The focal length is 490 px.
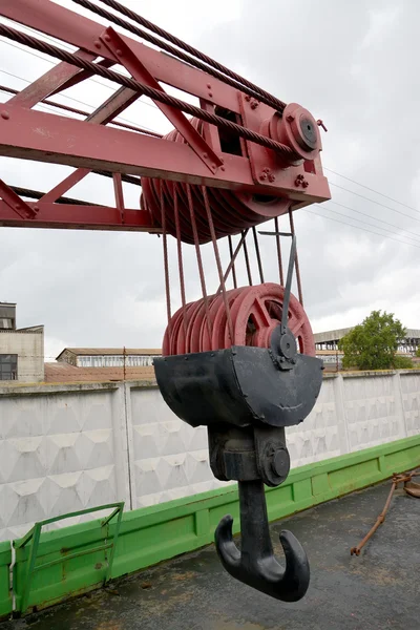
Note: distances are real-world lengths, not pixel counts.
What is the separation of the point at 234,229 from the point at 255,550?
5.32 feet

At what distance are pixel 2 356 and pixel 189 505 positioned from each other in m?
22.3

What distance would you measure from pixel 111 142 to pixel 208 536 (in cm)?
349

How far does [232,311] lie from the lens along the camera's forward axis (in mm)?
2229

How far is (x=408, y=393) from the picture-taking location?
840 cm

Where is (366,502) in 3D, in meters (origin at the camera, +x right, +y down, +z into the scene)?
(1.75, 2.09, 5.47)

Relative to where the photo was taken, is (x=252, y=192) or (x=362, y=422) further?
(x=362, y=422)

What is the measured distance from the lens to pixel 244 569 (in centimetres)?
210

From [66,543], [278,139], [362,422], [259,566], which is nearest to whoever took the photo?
[259,566]

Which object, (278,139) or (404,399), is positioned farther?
(404,399)

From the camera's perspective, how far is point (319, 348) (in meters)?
59.9

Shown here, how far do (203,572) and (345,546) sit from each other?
1.29m

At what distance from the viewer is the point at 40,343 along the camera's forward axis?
25406 mm

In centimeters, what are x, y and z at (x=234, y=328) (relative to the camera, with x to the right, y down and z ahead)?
(11, 6, 216)

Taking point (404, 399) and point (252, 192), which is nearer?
point (252, 192)

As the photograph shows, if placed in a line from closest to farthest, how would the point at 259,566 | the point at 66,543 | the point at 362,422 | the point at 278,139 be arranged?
the point at 259,566, the point at 278,139, the point at 66,543, the point at 362,422

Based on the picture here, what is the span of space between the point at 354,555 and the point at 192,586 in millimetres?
1350

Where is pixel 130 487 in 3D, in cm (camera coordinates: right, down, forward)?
(-70, 153, 434)

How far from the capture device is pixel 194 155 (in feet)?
7.33

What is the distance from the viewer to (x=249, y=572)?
2.07 meters

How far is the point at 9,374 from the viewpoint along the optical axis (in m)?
23.9

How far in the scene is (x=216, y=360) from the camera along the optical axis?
208cm

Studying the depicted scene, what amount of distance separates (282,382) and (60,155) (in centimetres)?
132
